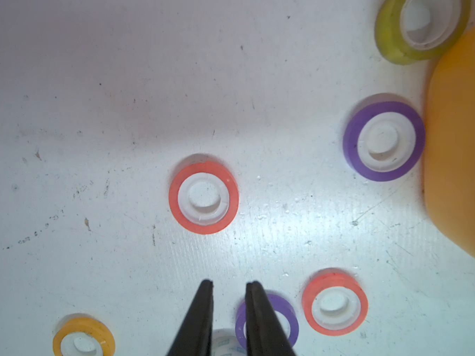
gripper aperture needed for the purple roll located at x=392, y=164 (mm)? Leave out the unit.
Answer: 56
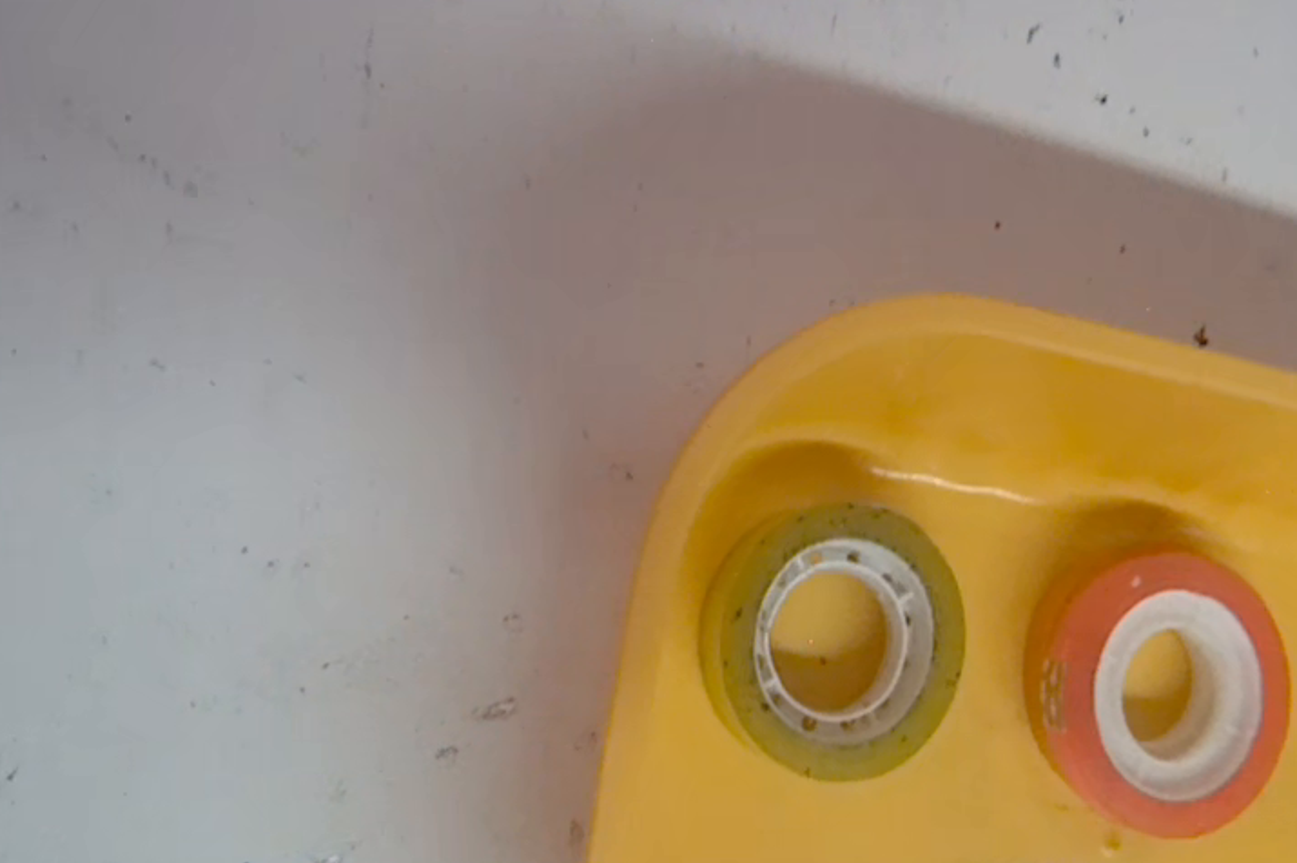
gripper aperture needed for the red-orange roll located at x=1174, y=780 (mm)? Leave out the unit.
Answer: 56
